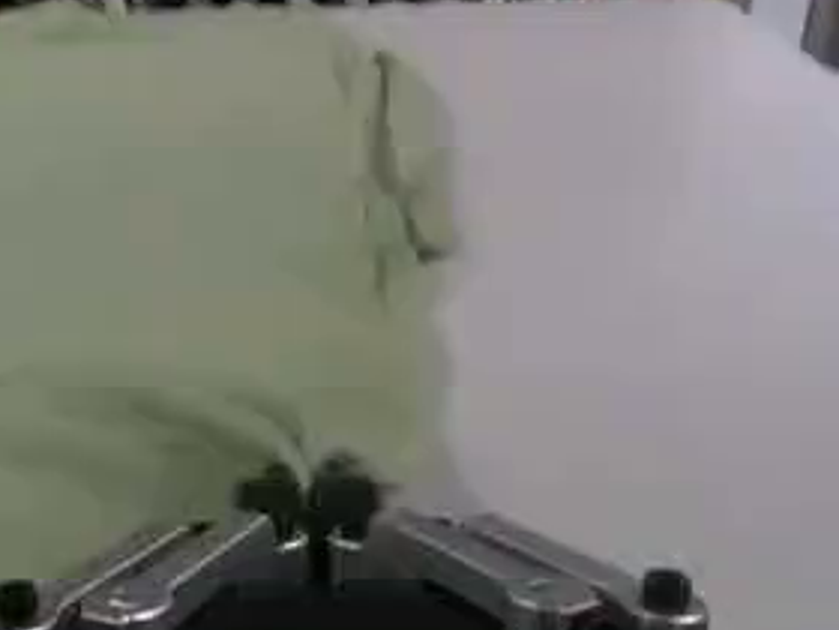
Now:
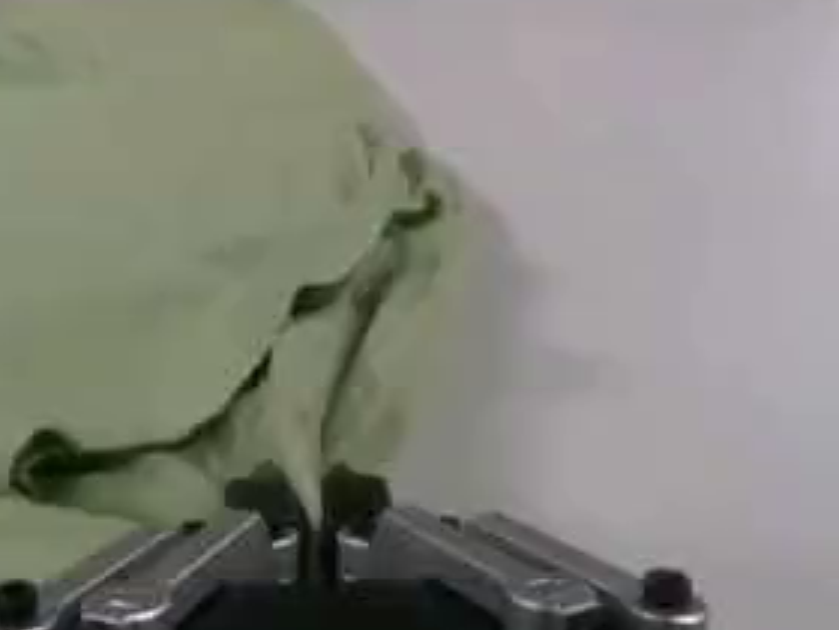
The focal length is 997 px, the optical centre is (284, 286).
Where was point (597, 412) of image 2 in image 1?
[552, 280]
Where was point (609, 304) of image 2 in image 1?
[550, 216]
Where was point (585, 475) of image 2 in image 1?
[549, 315]
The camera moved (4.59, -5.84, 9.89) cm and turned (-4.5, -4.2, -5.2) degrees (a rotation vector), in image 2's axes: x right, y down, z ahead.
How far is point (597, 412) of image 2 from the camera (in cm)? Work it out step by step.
In image 1: (552, 280)
Lens distortion: small
Corrected for the turn = (552, 280) rotated by (4.5, 4.2, 5.2) degrees = (636, 229)
Shift in y = 229 − 412 = -183 px
Pixels from centre = 229 − 286 = -57 px
Depth = (focal length × move down − pixels from centre × move ahead) / shift = (997 × (-5.84) − (-57) × 9.89) / (-183) = (-5822.48 − (-563.73)) / (-183) = -5258.75 / (-183) = 28.7 cm
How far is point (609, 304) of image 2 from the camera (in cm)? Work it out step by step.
In image 1: (550, 216)
Lens distortion: small
Corrected for the turn = (550, 216) rotated by (4.5, 4.2, 5.2) degrees = (641, 163)
Shift in y = 163 − 304 = -141 px
Pixels from centre = 163 − 286 = -123 px
Depth = (focal length × move down − pixels from centre × move ahead) / shift = (997 × (-5.84) − (-123) × 9.89) / (-141) = (-5822.48 − (-1216.47)) / (-141) = -4606.01 / (-141) = 32.7 cm
